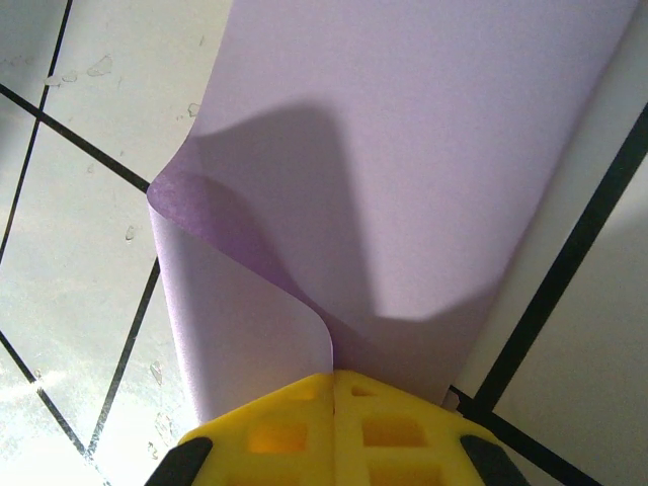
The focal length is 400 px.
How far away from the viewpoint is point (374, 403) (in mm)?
74

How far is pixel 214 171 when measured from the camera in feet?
0.376

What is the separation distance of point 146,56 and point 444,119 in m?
0.107

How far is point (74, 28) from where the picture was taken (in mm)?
158

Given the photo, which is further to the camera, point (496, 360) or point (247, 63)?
point (247, 63)

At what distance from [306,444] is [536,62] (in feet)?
0.265

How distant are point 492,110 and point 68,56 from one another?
0.167m

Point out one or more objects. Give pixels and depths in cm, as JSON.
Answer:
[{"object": "paper", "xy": [425, 152], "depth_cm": 8.6}]

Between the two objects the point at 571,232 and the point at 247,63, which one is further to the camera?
the point at 247,63

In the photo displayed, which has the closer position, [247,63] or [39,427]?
[247,63]

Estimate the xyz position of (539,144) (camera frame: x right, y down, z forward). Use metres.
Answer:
(0.041, -0.020, 0.076)

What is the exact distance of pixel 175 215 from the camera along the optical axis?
0.380 feet

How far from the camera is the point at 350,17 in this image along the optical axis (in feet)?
0.317

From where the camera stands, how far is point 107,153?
0.475 feet

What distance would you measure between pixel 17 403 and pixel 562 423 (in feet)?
0.679

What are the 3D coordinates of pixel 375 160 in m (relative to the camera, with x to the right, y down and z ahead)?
(0.012, -0.020, 0.092)

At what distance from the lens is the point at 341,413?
0.232ft

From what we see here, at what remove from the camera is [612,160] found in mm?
70
